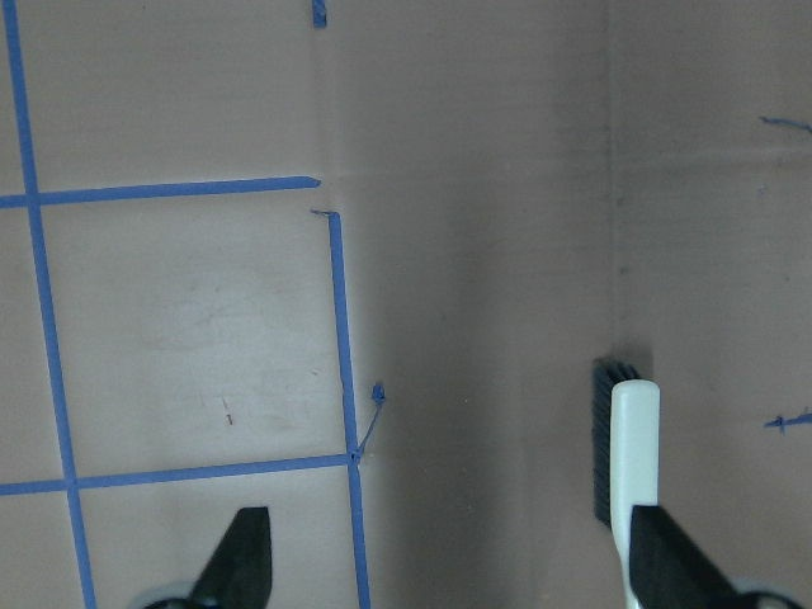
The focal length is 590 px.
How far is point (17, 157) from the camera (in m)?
0.470
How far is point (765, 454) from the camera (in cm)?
53.9
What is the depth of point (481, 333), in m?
0.509
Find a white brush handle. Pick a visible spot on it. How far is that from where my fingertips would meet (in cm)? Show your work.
Where the fingertips would meet: at (454, 517), depth ≈ 16.0 cm
White brush handle: at (636, 399), depth ≈ 46.8 cm
Forward = object depth − fingertip depth = 46.8 − 16.0 = 30.8 cm
Right of the fingertips ≈ 16.8 cm
Down from the fingertips ≈ 1.6 cm
Straight-line distance = √(forward² + right² + down²) = √(30.8² + 16.8² + 1.6²) = 35.1 cm
